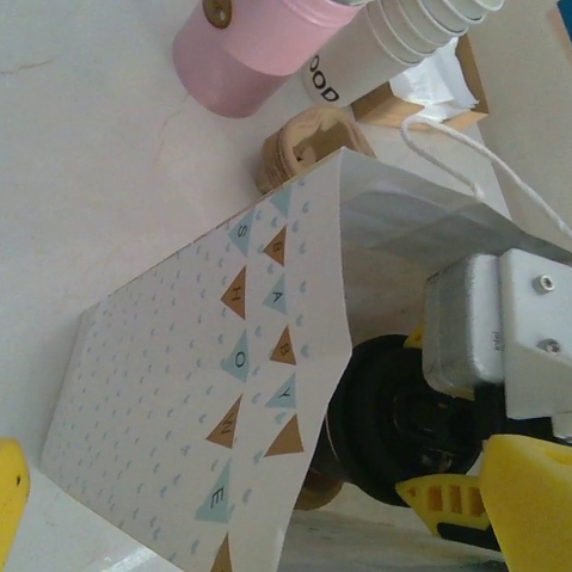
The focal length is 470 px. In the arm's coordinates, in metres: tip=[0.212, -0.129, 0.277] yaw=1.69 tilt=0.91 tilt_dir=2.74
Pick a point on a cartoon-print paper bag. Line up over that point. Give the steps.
Cartoon-print paper bag: pixel (205, 369)
Spot straight below the gripper: (51, 444)
Offset right in the picture ≈ 0.018 m
Offset up in the picture ≈ 0.026 m
Picture right, in the arm's axes = (cos(yaw), sin(yaw)) = (cos(1.69), sin(1.69)) = (-0.119, 0.993)
Picture up, in the arm's axes = (-sin(yaw), cos(yaw)) = (-0.993, -0.119)
Move = offset right × picture right + offset up × picture up = 0.018 × (-0.119, 0.993) + 0.026 × (-0.993, -0.119) = (-0.028, 0.015) m
Goal = tip + move = (0.212, -0.129) + (-0.028, 0.015) = (0.184, -0.114) m
Distance to move = √((-0.028)² + 0.015²) = 0.032 m
Lined up to begin with (within 0.02 m)? 0.032 ≥ 0.02, so no
